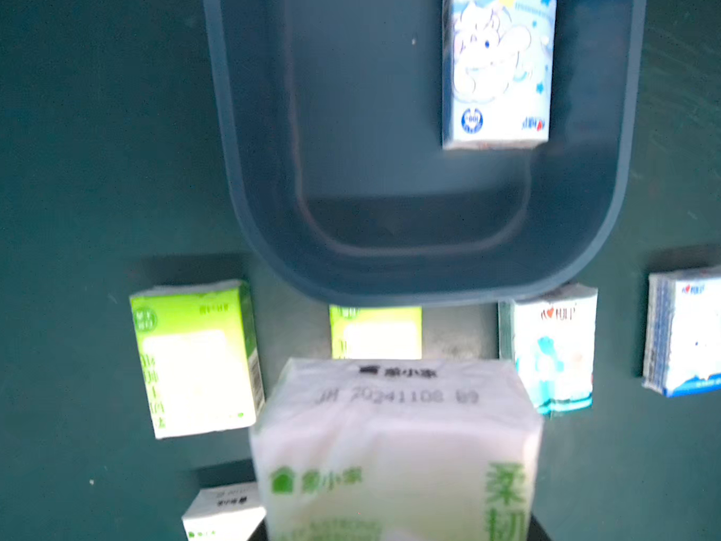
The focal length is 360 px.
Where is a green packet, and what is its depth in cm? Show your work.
Pixel: (194, 321)
Opposite edges: (188, 286), (209, 431)
Apparent size = √((209 − 188)² + (431 − 286)²) = 147 px
Physical size ≈ 7.3 cm
Depth = focal length × physical size ÷ apparent size = 360 × 7.3 ÷ 147 = 17.9 cm
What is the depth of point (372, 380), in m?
0.072
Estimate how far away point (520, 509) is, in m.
0.063
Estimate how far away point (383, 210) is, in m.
0.202
